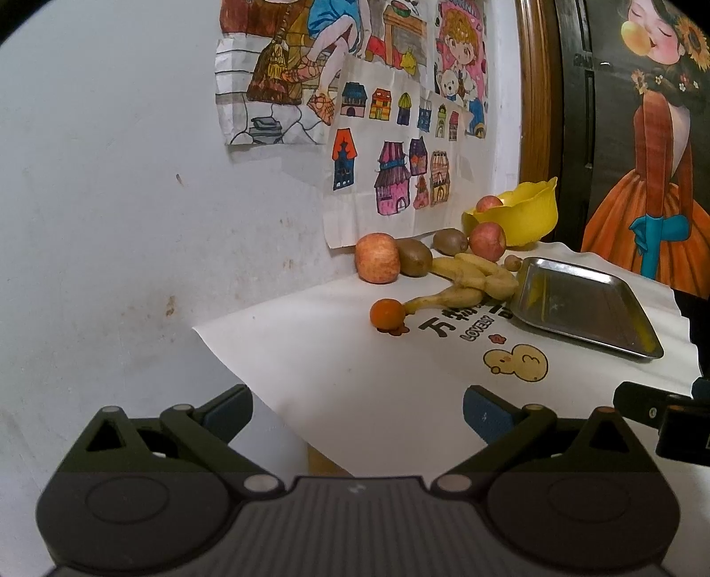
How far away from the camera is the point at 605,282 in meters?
0.47

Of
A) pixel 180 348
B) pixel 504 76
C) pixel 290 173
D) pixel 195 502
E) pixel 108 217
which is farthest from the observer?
pixel 504 76

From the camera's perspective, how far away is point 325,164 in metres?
0.37

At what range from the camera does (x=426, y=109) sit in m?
0.47

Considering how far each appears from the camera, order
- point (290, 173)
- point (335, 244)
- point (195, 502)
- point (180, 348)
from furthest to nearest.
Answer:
point (335, 244) → point (290, 173) → point (180, 348) → point (195, 502)

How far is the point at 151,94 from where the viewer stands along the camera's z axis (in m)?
0.20

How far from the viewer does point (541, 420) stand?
0.267 feet

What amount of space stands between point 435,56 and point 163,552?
666 millimetres

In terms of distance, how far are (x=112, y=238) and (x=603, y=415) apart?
0.34 metres

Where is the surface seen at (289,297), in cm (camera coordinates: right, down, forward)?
(-7.9, -1.2, 38.2)

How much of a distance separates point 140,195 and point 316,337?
0.695 feet

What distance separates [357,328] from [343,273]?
14.2 cm

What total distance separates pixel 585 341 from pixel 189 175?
0.44 m

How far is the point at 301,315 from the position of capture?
344 millimetres

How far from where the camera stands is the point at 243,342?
0.29 meters

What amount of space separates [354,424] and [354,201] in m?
0.31

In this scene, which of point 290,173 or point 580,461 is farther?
point 290,173

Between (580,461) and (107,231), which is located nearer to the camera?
(580,461)

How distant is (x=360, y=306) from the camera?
369mm

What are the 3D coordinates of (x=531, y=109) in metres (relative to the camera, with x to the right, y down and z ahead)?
(0.439, -0.500, 0.633)

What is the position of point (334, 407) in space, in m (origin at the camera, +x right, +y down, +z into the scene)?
(-0.016, 0.071, 0.226)

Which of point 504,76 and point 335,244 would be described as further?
point 504,76

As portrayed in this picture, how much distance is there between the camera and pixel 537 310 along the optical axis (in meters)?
0.38
